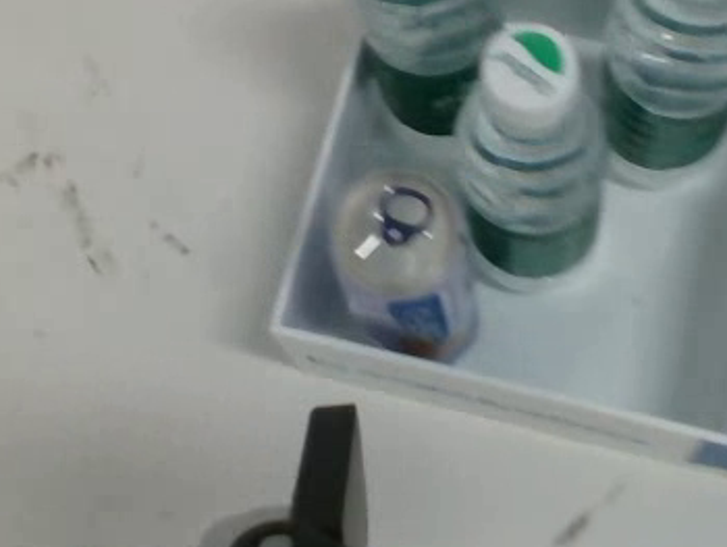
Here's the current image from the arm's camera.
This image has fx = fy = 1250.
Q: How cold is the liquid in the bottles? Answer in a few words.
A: Can't tell from the photo.
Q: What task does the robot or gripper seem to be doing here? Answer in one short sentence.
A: It seems to be packing drinks into a box or picking them out of it.
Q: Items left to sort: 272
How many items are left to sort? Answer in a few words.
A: 272 items
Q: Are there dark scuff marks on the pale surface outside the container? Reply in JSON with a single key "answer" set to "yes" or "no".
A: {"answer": "yes"}
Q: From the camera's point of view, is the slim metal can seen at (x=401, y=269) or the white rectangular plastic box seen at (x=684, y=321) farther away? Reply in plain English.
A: Of the white rectangular plastic box seen at (x=684, y=321) and the slim metal can seen at (x=401, y=269), the more distant from the viewpoint is the white rectangular plastic box.
